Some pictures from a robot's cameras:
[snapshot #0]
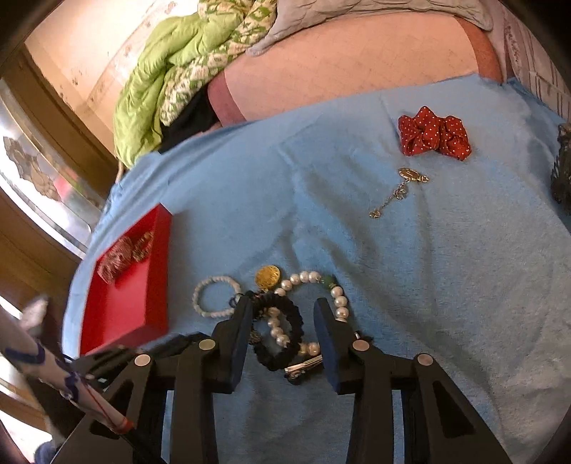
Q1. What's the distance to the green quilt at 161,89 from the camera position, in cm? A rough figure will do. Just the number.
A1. 50

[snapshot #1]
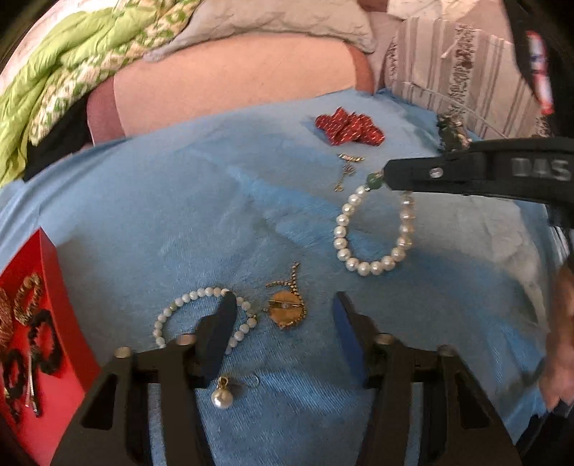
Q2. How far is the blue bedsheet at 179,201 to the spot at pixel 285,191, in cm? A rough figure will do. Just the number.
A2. 10

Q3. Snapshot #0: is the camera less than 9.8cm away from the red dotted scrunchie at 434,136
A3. No.

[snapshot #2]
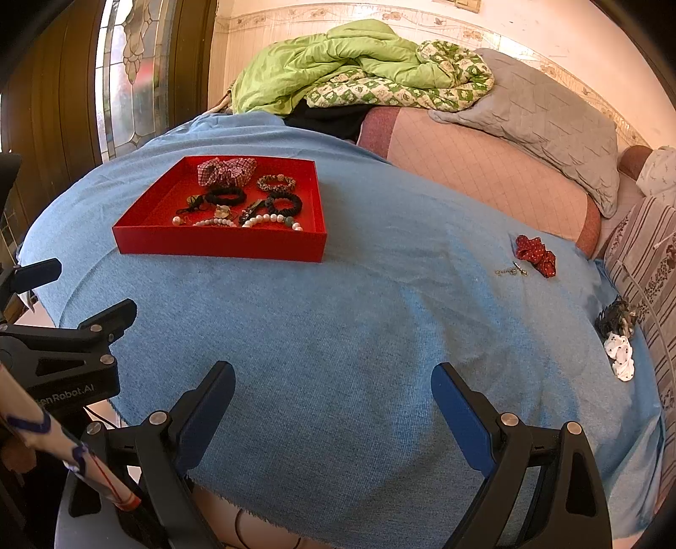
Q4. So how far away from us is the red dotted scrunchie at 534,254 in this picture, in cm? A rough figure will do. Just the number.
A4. 34

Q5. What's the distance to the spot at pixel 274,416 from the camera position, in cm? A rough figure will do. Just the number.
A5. 15

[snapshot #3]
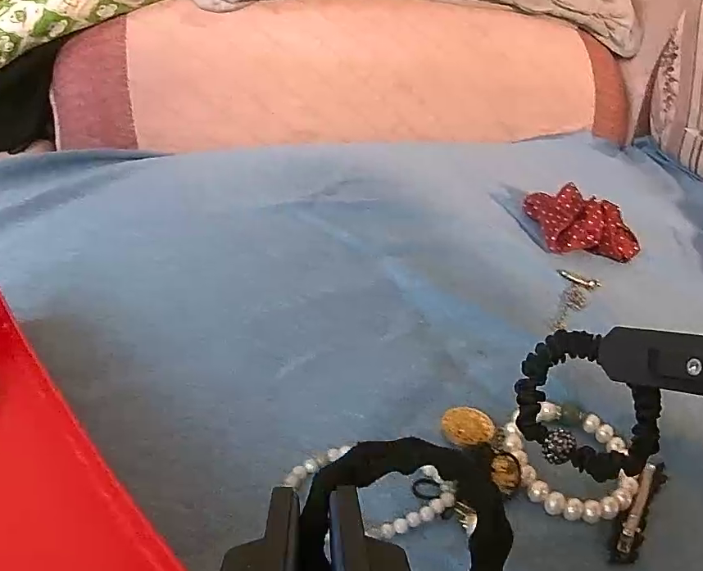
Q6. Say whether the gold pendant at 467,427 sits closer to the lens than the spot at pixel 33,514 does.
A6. No.

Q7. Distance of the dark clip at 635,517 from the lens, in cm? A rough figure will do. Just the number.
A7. 17

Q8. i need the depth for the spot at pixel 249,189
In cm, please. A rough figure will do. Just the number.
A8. 42

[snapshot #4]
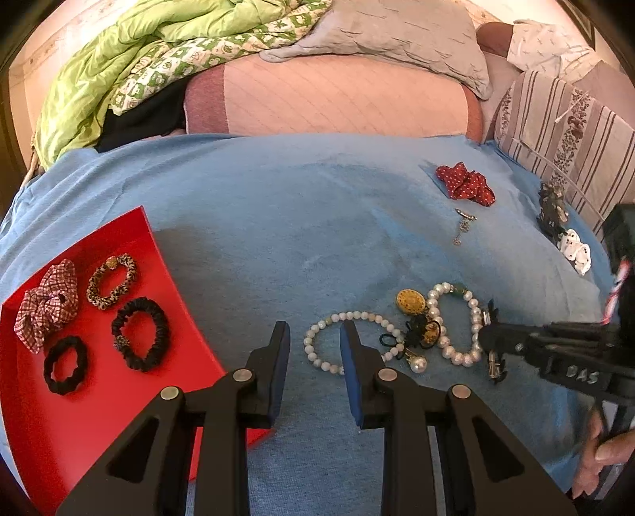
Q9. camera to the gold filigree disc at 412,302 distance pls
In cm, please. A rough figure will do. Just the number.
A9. 18

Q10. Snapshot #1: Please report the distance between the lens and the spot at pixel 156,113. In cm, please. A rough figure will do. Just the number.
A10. 36

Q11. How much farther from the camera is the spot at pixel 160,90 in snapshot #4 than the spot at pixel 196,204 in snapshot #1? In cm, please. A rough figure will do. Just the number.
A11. 16

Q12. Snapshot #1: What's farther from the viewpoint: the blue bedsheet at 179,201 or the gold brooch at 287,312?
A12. blue bedsheet

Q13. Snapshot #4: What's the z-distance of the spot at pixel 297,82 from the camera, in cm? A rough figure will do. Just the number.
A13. 40

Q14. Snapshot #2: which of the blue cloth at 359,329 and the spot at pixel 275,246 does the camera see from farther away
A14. spot at pixel 275,246

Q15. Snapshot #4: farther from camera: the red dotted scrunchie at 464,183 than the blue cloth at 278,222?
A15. Yes.

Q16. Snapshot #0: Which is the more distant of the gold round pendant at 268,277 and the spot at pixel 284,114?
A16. spot at pixel 284,114

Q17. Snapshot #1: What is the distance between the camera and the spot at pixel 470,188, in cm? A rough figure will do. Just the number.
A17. 8

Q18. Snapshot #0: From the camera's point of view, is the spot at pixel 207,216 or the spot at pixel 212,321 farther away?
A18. spot at pixel 207,216

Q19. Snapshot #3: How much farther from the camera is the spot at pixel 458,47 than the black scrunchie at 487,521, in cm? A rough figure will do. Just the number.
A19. 47

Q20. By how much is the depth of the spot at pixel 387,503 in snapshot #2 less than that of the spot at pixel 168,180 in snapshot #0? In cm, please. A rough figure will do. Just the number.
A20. 35

